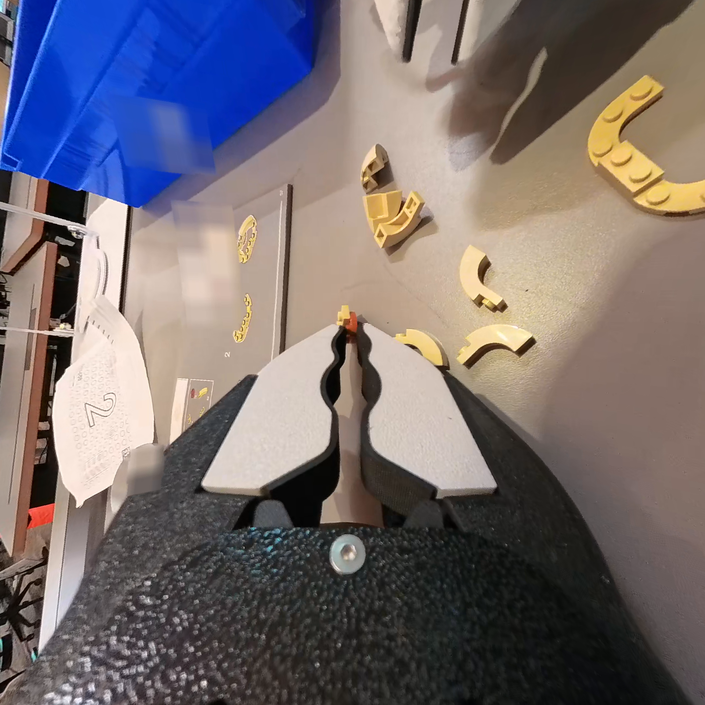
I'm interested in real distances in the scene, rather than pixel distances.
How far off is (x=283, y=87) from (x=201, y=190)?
11.1 centimetres

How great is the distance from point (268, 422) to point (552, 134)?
143mm

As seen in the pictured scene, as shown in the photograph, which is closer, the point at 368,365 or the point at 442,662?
the point at 442,662

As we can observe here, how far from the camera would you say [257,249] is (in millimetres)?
203

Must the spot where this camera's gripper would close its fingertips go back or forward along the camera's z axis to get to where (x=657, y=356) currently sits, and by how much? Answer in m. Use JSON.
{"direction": "back", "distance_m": 0.053}

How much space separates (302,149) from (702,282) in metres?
0.202

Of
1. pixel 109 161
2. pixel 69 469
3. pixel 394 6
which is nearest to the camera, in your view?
pixel 394 6

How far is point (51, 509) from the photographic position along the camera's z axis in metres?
2.263

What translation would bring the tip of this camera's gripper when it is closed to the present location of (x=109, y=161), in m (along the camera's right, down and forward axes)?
(-0.211, -0.156, 0.115)

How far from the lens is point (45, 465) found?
49.63 inches

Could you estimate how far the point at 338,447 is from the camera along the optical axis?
7.6 cm

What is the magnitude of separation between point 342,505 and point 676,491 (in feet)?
0.401

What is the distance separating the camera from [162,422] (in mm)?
262

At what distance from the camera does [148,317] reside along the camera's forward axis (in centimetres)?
29.9

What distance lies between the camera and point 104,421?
1.019 feet

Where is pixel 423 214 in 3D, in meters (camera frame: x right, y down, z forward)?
(0.033, -0.064, 0.138)

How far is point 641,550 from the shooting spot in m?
0.088

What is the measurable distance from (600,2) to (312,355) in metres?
0.162

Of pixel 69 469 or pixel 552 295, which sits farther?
pixel 69 469

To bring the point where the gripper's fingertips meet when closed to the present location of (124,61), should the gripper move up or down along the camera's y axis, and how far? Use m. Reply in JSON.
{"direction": "up", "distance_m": 0.161}

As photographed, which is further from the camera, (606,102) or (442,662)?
(606,102)

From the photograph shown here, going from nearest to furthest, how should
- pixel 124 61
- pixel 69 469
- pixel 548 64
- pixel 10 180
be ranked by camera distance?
pixel 548 64
pixel 124 61
pixel 69 469
pixel 10 180

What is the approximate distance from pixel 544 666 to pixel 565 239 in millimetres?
117

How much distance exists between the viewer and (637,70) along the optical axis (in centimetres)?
9.8

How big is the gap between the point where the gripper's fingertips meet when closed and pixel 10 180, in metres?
2.486

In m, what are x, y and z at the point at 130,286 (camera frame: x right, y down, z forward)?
(-0.251, -0.075, 0.333)

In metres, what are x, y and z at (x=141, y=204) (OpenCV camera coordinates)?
(-0.234, -0.164, 0.328)
